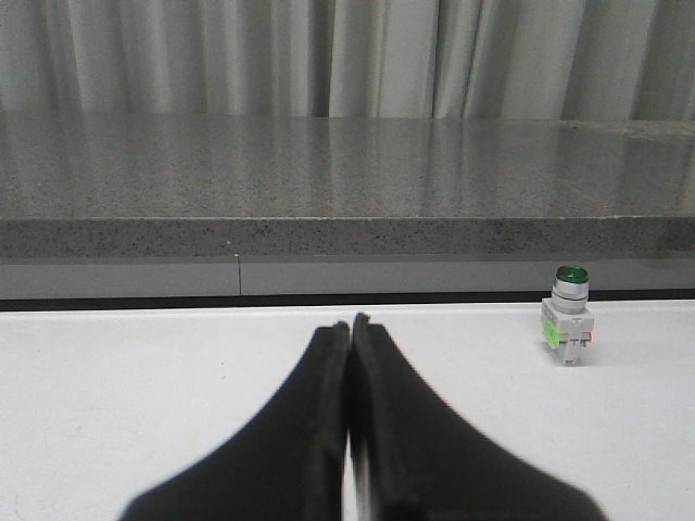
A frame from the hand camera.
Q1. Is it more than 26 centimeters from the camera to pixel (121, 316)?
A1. yes

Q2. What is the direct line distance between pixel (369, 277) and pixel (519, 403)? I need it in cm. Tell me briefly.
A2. Just about 19.6 centimeters.

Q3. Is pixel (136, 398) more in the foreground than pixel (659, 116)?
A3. yes

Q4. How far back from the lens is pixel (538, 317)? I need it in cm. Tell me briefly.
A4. Estimated at 53.1 centimeters.

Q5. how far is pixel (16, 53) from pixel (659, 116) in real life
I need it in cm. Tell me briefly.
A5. Approximately 135.0 centimeters.

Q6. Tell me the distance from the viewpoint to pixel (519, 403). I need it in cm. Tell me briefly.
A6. It's 40.9 centimeters away.

